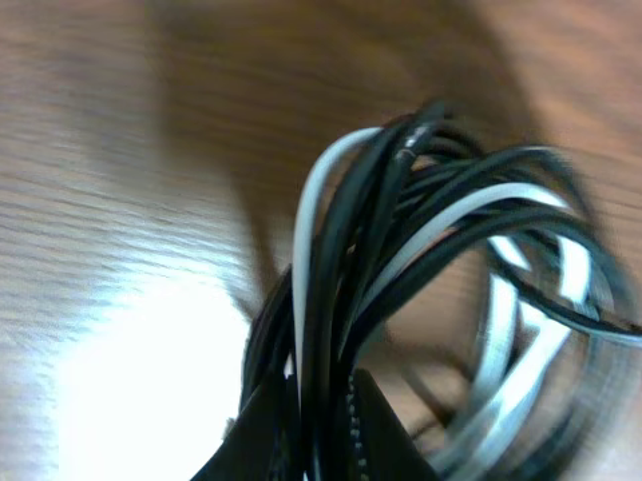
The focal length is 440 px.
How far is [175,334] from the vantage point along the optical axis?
139 millimetres

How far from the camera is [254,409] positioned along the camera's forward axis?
0.073 m

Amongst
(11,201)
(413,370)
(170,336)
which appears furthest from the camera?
(413,370)

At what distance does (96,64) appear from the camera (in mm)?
111

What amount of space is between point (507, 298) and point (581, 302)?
2.9 centimetres

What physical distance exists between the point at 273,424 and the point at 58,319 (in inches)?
3.63

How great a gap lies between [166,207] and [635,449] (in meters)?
0.253

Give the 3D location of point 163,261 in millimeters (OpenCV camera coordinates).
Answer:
(-47, 6, 130)

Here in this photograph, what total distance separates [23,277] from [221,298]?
0.183 feet

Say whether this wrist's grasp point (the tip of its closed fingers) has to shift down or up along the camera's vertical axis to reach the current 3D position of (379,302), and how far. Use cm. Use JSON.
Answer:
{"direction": "up", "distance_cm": 2.0}

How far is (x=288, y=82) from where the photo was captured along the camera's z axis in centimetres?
12.4

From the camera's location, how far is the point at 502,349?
16.8 centimetres

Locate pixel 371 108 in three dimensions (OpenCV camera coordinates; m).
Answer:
(0.015, -0.040, 0.132)

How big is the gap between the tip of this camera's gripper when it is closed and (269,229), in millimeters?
57

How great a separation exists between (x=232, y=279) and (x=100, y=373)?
51mm

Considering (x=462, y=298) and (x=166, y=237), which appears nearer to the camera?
(x=166, y=237)

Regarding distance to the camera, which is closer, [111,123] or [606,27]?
[111,123]

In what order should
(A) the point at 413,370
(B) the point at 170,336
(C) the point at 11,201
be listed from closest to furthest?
(C) the point at 11,201 < (B) the point at 170,336 < (A) the point at 413,370

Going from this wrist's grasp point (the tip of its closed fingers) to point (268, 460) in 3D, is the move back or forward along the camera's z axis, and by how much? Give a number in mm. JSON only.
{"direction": "back", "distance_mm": 35}

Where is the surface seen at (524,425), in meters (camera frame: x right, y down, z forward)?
(0.089, 0.081, 0.188)

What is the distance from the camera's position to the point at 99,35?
0.357 ft

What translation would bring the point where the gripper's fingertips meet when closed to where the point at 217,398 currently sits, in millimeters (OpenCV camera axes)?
(-34, 21, 54)

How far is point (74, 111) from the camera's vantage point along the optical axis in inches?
4.44

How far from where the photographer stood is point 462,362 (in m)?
0.165

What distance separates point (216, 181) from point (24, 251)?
56 mm

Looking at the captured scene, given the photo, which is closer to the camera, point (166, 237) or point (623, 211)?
point (166, 237)

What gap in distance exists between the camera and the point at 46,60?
4.24 inches
